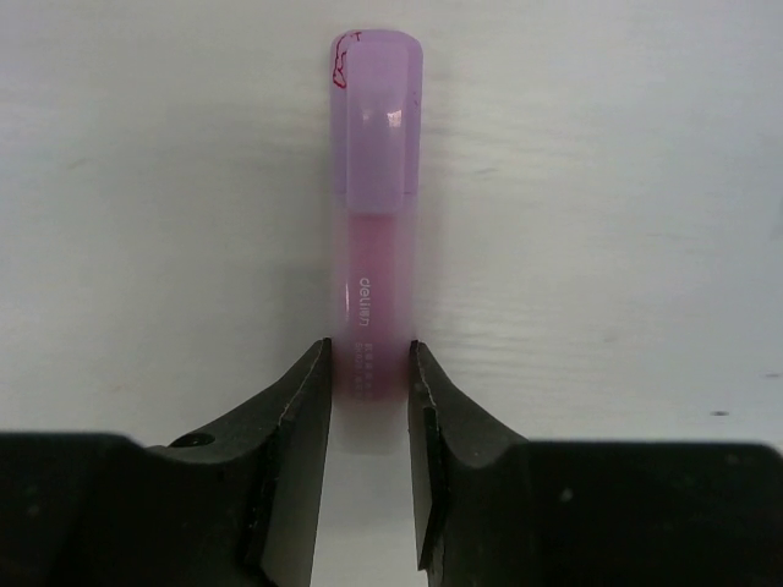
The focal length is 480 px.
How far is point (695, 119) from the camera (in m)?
0.14
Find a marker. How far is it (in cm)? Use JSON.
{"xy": [376, 64], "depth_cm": 12.3}
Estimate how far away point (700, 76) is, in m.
0.14
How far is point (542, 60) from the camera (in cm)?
13.3
